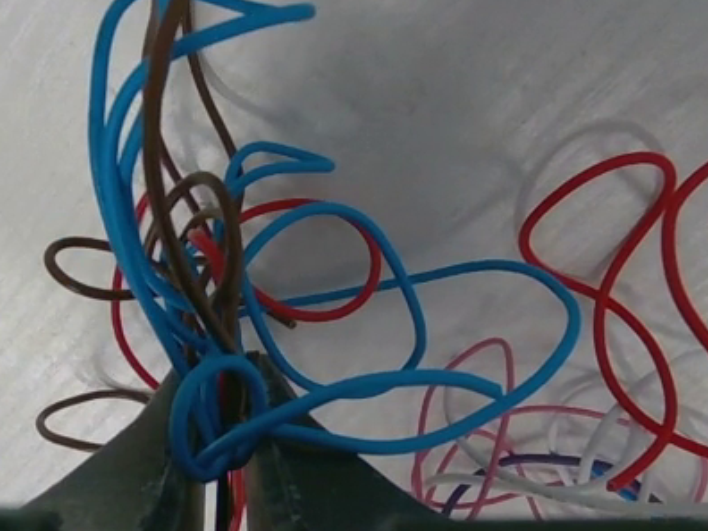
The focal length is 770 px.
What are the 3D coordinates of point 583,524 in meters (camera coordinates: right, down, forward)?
(0.010, 0.011, 0.035)

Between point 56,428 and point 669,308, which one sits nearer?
point 669,308

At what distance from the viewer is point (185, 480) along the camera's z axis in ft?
0.291

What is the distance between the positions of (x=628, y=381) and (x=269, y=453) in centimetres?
9.4

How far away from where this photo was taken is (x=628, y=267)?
15.2 cm

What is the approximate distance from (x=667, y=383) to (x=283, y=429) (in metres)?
0.087

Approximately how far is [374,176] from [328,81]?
2.0 cm

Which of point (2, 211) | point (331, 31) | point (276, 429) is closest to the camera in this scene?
point (276, 429)

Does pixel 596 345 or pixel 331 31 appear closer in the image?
pixel 331 31

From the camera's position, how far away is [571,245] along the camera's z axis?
15.1cm

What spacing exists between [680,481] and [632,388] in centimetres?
2.6

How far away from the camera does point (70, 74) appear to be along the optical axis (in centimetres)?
14.4

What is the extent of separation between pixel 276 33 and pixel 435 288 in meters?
0.058

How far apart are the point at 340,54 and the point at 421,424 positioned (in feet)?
0.241

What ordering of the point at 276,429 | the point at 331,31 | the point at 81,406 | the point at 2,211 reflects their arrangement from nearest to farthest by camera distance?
the point at 276,429
the point at 331,31
the point at 2,211
the point at 81,406

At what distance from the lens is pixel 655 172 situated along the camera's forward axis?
14.4 cm

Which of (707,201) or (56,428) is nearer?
(707,201)

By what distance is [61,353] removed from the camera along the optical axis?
174 millimetres

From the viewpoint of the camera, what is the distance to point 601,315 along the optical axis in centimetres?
15.5

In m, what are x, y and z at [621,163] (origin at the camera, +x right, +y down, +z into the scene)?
(0.043, -0.017, 0.134)

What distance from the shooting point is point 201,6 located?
13.7cm

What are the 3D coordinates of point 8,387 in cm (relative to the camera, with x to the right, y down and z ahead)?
(-8.6, 3.0, 18.0)

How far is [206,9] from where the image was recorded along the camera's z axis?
0.137m
